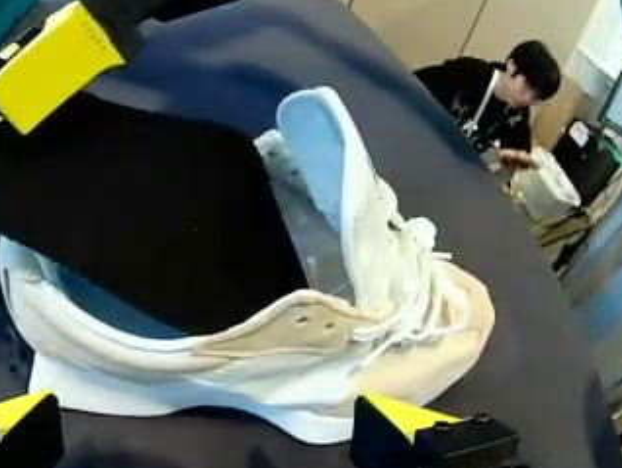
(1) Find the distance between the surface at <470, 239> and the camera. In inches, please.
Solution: 15.7
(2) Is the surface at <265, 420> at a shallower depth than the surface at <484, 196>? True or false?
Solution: True
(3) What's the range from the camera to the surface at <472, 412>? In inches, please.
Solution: 10.5
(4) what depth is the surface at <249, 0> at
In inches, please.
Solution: 27.6
